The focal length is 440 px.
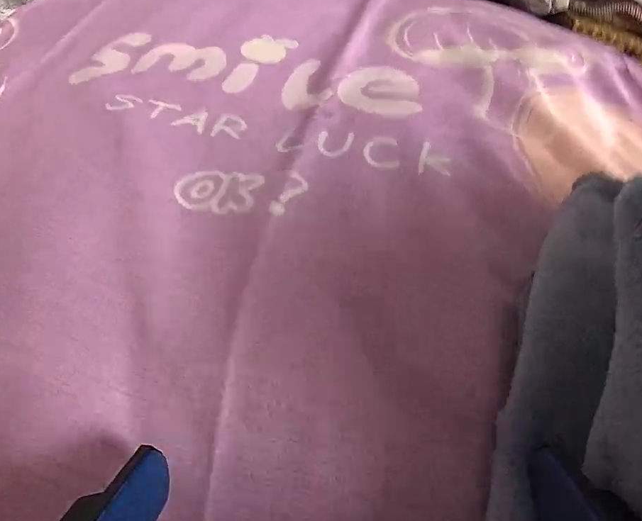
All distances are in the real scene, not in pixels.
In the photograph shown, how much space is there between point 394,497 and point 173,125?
0.669 ft

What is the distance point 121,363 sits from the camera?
12.7 centimetres

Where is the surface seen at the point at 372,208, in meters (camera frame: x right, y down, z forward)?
(0.021, -0.022, 0.180)

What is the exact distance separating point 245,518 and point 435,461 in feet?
0.178

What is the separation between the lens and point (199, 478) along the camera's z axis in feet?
0.345

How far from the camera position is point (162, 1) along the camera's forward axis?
0.349 metres

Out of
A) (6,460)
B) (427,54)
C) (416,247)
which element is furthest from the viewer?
(427,54)

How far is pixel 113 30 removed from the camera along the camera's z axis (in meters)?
0.310

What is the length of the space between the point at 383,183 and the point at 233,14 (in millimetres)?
240

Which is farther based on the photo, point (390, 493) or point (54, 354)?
point (54, 354)

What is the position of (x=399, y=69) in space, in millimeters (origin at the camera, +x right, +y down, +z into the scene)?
(49, -127, 265)

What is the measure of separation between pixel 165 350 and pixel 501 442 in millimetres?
107

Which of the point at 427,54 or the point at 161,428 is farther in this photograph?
the point at 427,54

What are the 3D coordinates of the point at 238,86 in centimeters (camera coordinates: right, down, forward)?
(-5.0, -10.7, 24.9)

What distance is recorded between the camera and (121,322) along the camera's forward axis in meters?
0.138

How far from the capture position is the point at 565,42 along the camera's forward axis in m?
0.288

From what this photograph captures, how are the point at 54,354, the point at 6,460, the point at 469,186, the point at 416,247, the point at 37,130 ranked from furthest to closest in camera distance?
the point at 37,130
the point at 469,186
the point at 416,247
the point at 54,354
the point at 6,460

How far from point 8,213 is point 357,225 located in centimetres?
16.4

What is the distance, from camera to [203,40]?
28.7 cm

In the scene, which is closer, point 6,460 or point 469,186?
point 6,460

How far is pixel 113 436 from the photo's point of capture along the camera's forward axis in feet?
0.363

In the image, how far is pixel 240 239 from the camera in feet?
0.545

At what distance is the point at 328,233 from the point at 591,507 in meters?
0.130
